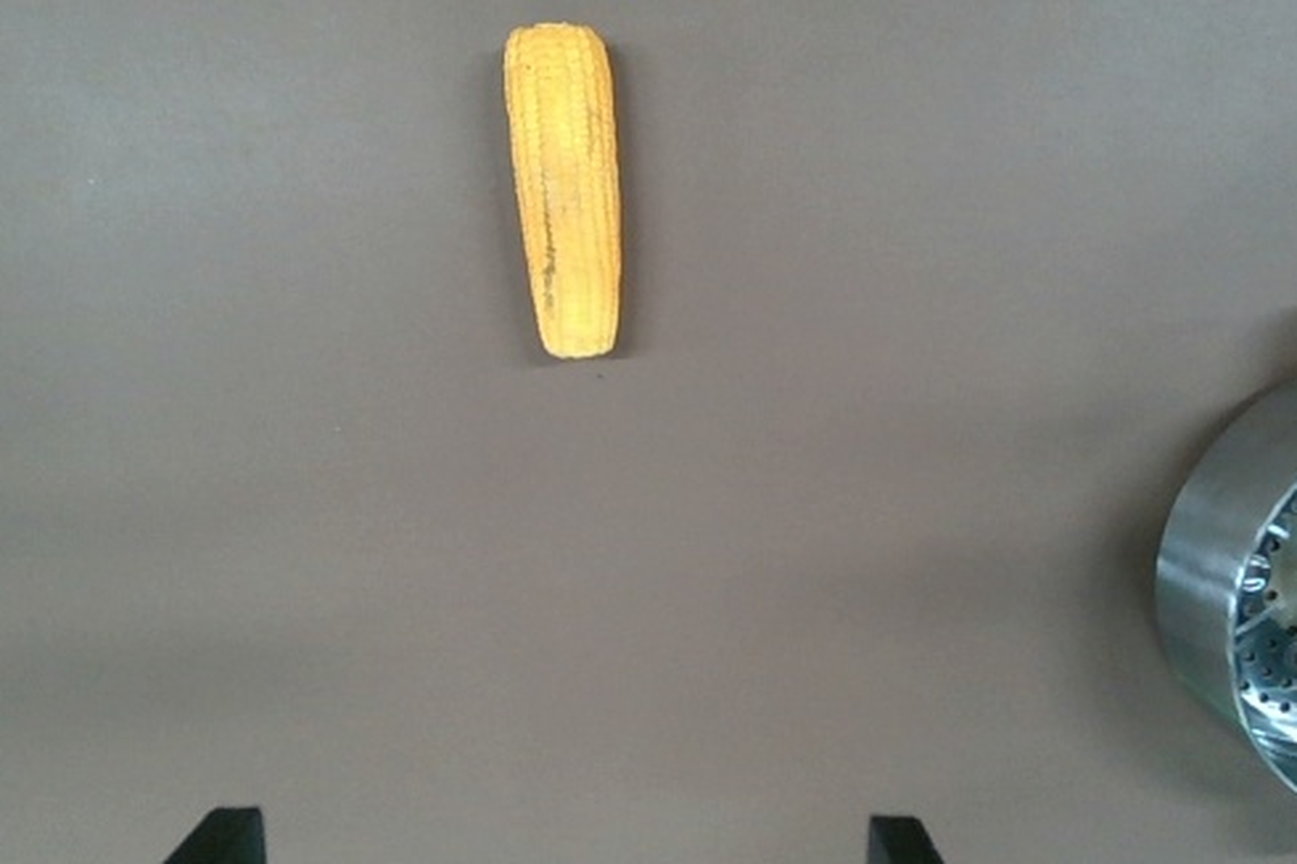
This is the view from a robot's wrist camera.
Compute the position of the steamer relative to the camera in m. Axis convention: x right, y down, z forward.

0.277, 0.061, 0.480

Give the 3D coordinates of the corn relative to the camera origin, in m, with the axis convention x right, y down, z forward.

-0.034, -0.128, 0.470

